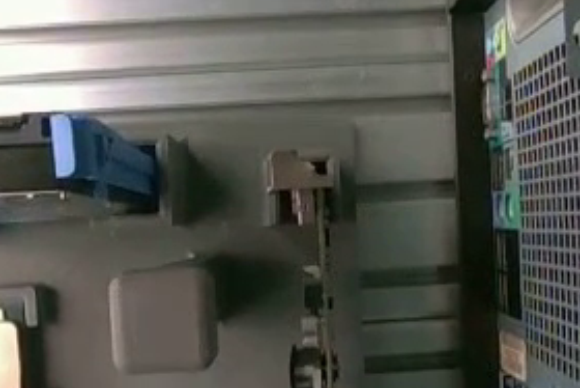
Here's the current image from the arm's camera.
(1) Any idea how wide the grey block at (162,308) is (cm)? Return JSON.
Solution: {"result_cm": 2.9}
